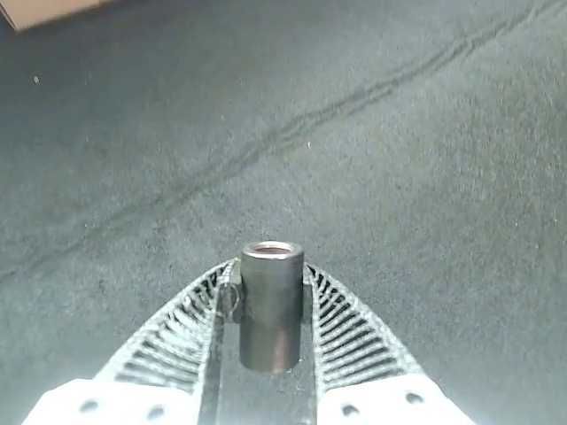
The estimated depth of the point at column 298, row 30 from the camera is 12 inches.
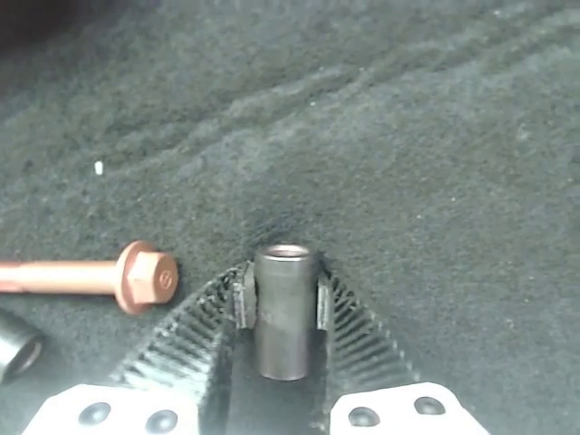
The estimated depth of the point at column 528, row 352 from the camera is 5 inches.
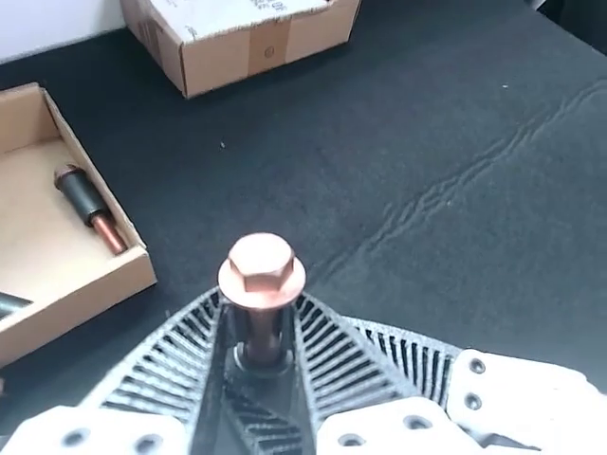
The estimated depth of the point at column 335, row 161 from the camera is 14 inches.
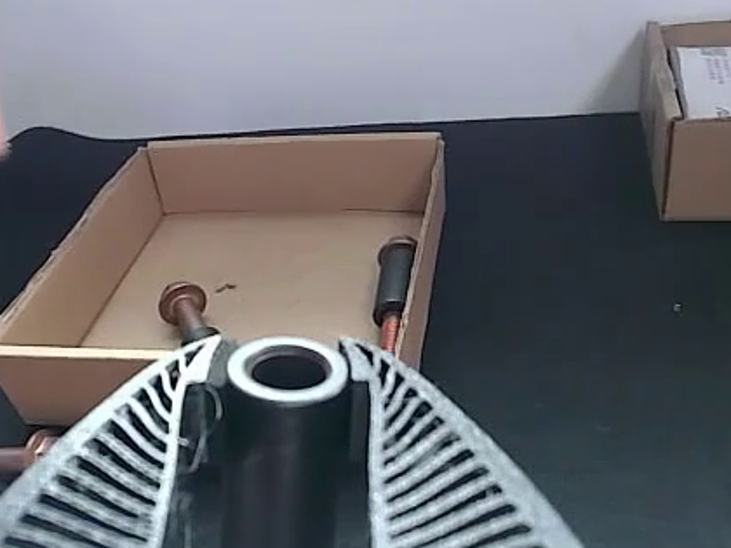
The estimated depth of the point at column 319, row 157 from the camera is 15 inches.
